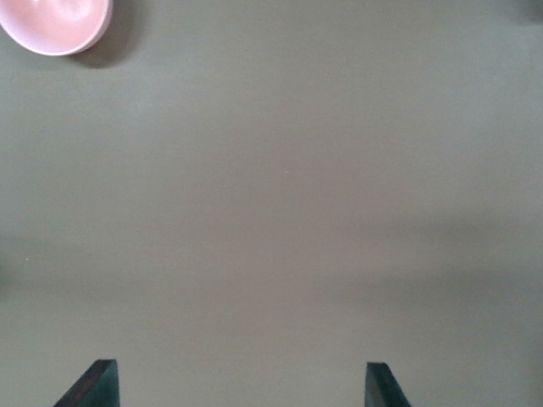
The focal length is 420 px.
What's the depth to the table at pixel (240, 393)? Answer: 24.2 inches
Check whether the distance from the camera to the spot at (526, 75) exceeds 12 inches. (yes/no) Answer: yes
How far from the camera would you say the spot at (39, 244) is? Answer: 23.1 inches
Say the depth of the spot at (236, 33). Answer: 20.6 inches
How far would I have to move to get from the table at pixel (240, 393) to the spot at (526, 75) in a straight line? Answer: 22.7 inches
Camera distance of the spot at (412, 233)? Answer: 21.9 inches
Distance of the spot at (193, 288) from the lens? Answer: 23.1 inches
